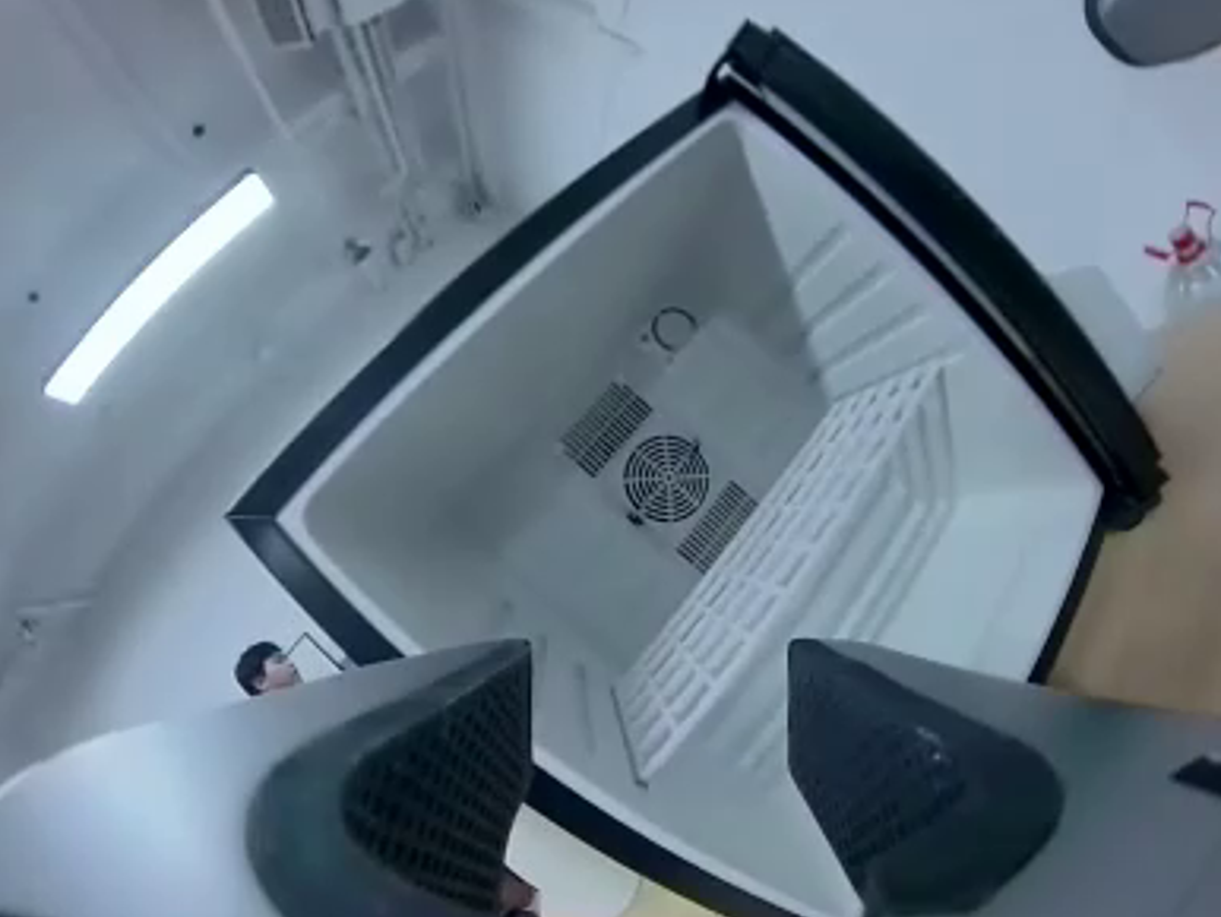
How wide is the round fan grille at (665, 475), for grasping purposes?
1: 21.2 inches 2: 6.0 inches 3: 3.2 inches 4: 11.3 inches
Answer:
3
